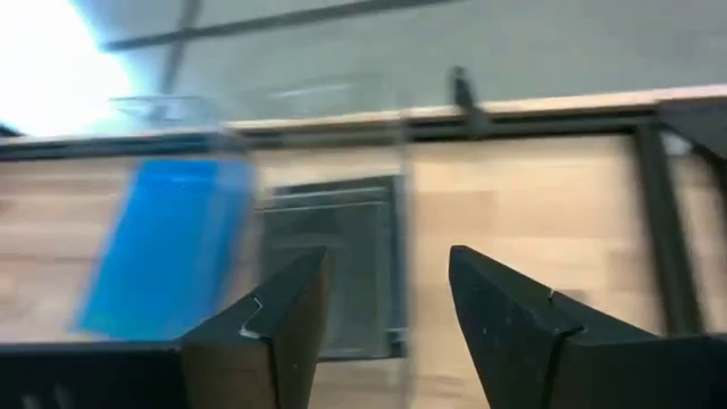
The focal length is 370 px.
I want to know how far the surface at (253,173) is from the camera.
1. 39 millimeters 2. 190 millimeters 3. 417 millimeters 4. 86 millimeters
3
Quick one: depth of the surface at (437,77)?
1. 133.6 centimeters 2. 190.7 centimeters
1
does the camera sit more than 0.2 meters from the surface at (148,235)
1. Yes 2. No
1
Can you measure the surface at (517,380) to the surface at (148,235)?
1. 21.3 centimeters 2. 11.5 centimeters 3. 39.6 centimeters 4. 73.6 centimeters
3
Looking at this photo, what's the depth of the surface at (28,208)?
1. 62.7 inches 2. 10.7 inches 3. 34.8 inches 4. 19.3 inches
4
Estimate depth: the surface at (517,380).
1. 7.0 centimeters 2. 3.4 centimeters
1
